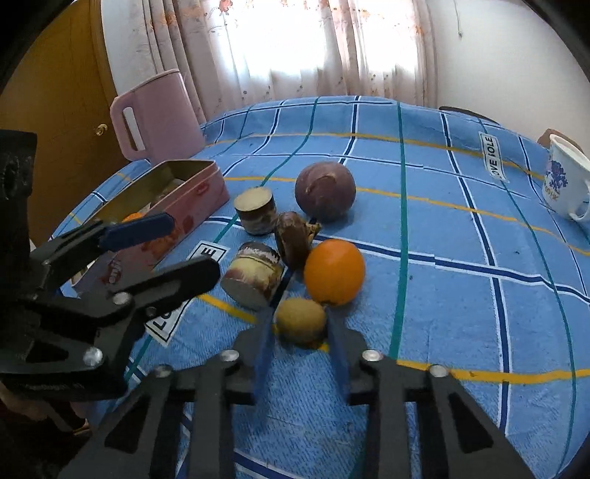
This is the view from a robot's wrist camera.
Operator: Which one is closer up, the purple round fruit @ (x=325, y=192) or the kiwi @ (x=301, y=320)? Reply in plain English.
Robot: The closer one is the kiwi.
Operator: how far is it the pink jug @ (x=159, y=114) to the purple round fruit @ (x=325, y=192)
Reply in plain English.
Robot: approx 42.4cm
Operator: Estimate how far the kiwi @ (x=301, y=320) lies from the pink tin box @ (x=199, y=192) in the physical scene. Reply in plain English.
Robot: approx 17.2cm
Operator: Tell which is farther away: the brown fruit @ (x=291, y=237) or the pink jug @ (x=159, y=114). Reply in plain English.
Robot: The pink jug is more distant.
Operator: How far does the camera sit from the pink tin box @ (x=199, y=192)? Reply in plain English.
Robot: Maybe 20.9cm.
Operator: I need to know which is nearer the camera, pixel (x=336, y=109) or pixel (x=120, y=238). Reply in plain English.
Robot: That would be pixel (x=120, y=238).
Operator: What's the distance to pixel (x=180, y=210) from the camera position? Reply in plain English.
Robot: Roughly 19.7cm from the viewpoint.
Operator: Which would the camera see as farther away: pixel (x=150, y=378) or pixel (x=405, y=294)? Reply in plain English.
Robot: The farther one is pixel (x=405, y=294).
